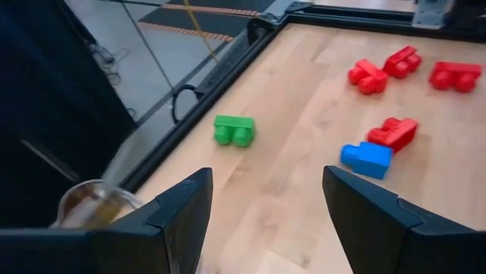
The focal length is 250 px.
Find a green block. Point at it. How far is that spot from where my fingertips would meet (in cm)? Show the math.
Where the fingertips would meet: pixel (267, 182), depth: about 11.0 cm
Green block: pixel (233, 128), depth: about 38.6 cm
Ahead = object depth - fingertip depth = 38.6 - 11.0 = 27.6 cm
Right of the fingertips: about -2.8 cm
Down from the fingertips: about -3.7 cm
Straight-line distance = sqrt(ahead^2 + right^2 + down^2) = sqrt(27.6^2 + (-2.8)^2 + (-3.7)^2) = 28.0 cm
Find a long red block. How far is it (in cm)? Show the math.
Location: (367, 76)
Edge pixels: (353, 68), (384, 90)
Size in the image = sqrt((384 - 353)^2 + (90 - 68)^2) = 38 px
True size: about 6.6 cm
Distance from the camera = focal length * true size / size in the image = 250 * 6.6 / 38 = 43.4 cm
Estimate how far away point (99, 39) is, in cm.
296.4
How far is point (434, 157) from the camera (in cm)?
33.4
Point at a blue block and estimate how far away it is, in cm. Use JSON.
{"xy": [367, 157], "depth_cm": 31.3}
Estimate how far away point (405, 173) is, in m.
0.325
